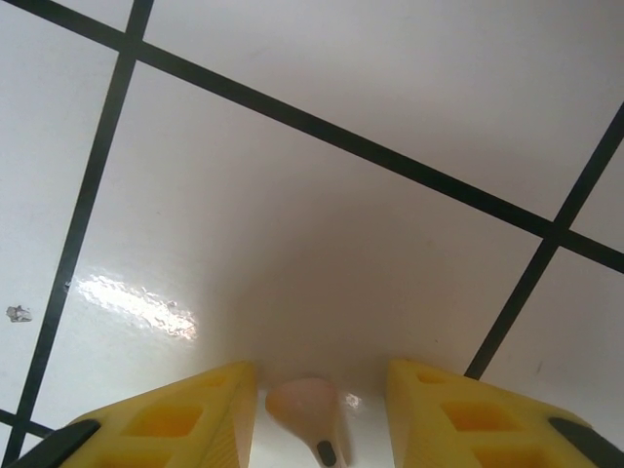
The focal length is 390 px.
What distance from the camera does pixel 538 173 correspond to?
8.1 cm

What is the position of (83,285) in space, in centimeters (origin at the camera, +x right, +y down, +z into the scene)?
(-5.5, 1.1, 9.2)

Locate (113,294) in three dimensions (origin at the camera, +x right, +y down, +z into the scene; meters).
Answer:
(-0.048, 0.014, 0.092)

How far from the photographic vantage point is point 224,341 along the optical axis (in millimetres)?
93

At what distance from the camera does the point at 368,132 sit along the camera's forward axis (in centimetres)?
8.1

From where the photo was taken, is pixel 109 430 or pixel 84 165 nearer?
pixel 109 430

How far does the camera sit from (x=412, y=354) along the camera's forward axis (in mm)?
92

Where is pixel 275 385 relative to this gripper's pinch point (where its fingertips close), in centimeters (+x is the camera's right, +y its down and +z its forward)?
(-1.1, 0.2, 0.2)

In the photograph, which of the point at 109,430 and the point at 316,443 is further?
the point at 316,443

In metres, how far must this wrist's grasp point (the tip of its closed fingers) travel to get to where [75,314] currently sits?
0.06

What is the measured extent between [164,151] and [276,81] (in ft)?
0.09

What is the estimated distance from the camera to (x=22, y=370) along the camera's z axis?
0.322 feet

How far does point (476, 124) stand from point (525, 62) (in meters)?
0.01

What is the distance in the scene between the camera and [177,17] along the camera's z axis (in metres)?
0.08

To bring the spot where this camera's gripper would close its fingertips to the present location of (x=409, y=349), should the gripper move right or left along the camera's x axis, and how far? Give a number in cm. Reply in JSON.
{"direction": "right", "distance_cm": 2.1}

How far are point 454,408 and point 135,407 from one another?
2.28 inches

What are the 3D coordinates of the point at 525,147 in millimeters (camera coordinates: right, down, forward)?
(45, -19, 80)

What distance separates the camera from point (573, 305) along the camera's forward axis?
0.09m

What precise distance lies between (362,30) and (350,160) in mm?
26

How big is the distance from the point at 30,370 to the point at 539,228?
5.04 inches

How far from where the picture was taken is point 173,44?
79mm

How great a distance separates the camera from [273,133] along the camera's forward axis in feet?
0.27

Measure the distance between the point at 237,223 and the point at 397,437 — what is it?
5.8cm
